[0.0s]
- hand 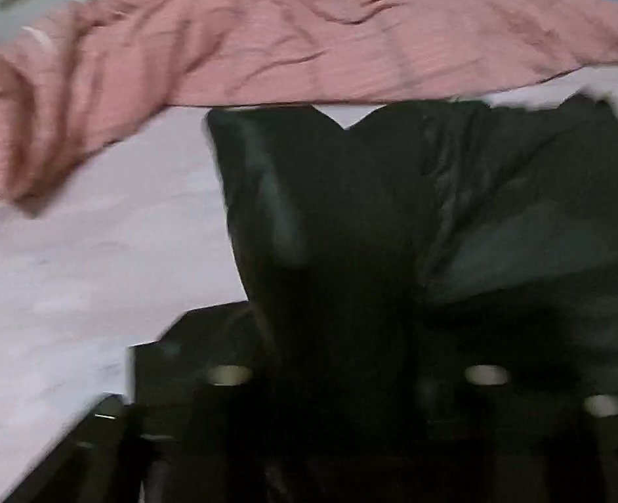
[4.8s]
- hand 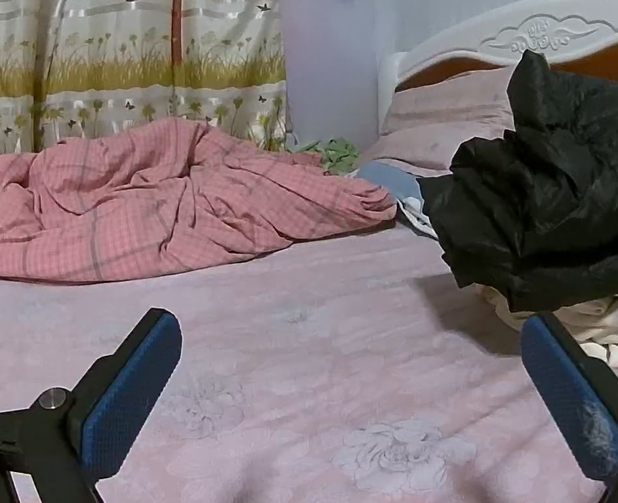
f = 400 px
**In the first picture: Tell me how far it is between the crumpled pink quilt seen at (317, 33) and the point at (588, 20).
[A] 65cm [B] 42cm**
[B] 42cm

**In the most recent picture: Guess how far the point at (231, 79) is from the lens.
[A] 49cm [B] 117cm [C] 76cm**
[B] 117cm

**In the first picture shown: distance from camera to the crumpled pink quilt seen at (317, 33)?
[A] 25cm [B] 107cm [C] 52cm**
[C] 52cm

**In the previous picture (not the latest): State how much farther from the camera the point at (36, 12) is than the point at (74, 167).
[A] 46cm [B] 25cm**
[A] 46cm

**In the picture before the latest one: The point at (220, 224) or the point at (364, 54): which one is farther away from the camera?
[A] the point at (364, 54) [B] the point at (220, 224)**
[A] the point at (364, 54)

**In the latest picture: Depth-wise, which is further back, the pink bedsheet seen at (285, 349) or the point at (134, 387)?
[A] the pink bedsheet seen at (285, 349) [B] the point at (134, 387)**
[A] the pink bedsheet seen at (285, 349)

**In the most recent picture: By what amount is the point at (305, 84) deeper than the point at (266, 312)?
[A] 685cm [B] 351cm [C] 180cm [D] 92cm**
[D] 92cm

